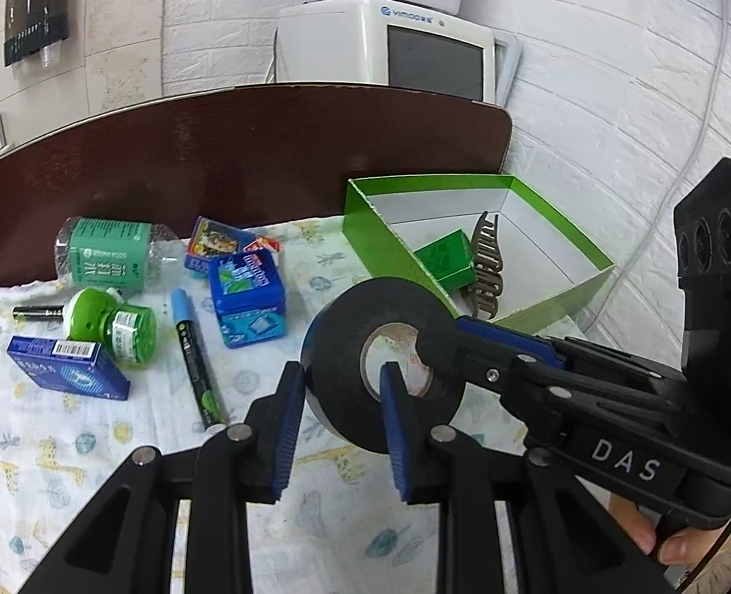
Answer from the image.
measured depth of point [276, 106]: 24.0 cm.
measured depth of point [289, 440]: 8.6 cm.
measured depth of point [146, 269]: 22.9 cm.
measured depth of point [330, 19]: 29.9 cm.
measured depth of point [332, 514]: 16.6 cm.
